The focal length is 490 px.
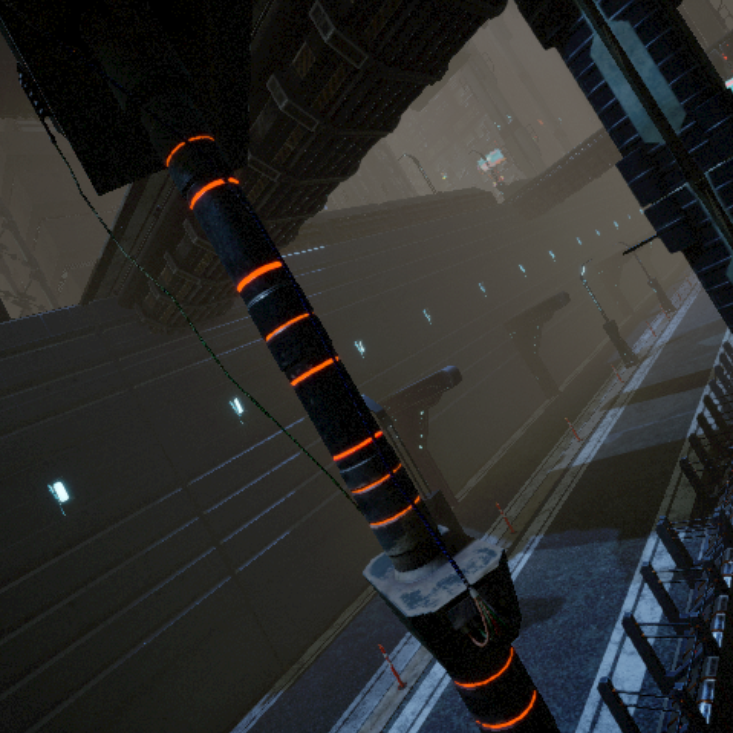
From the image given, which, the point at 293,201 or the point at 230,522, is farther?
the point at 230,522

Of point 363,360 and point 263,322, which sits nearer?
point 263,322

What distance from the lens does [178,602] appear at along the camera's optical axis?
39.5 feet

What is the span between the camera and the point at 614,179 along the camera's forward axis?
57.3m

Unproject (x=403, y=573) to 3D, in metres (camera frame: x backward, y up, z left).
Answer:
(-2.20, -0.93, -0.16)

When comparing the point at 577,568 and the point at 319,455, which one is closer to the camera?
the point at 577,568

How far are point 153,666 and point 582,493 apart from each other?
1237 centimetres

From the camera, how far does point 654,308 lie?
38.9m

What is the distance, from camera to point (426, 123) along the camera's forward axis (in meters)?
78.5

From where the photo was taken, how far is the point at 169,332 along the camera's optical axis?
14.6 m

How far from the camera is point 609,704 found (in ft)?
20.3

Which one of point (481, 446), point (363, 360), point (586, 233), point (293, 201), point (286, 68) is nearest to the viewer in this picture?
point (286, 68)

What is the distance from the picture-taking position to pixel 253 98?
8847 mm

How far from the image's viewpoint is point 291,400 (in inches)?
677

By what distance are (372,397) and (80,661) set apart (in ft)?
41.5

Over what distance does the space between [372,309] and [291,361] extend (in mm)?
19679

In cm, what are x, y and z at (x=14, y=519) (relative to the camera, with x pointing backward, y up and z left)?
(-1063, -357, 823)

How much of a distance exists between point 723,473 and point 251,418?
12.4 meters

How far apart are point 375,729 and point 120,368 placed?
36.1ft

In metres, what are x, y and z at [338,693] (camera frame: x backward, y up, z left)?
(-11.01, -7.52, 0.66)

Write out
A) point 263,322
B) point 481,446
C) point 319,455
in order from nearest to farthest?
point 263,322, point 319,455, point 481,446

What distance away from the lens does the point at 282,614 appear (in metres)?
13.9

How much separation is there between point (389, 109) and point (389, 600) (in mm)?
9450
